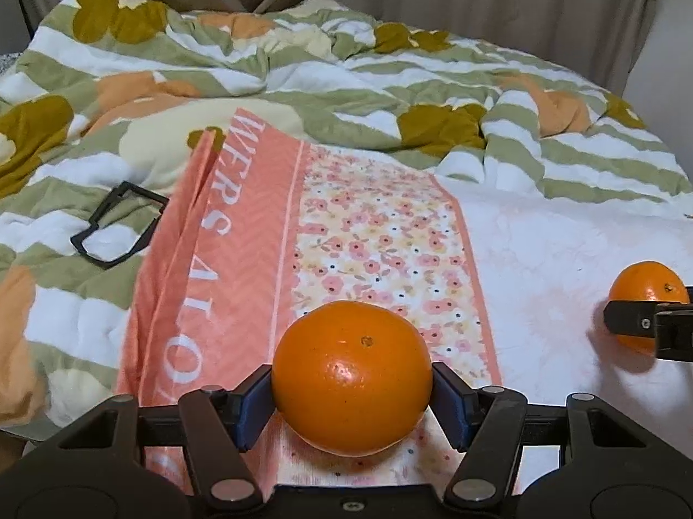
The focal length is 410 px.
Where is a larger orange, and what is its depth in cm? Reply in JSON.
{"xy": [352, 373], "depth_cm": 12.2}
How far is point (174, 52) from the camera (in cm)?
66.7
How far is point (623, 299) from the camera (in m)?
0.201
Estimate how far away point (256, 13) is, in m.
1.019
